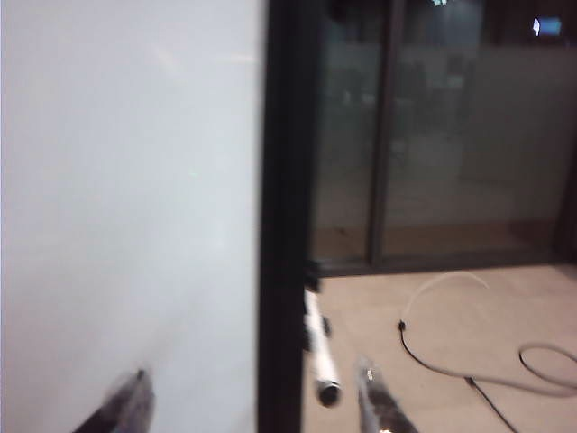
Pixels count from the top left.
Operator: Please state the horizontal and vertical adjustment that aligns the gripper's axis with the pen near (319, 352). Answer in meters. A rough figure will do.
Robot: Go 0.02 meters to the right and 0.16 meters down.
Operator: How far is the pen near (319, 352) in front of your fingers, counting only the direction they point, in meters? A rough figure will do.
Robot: 0.14 meters.
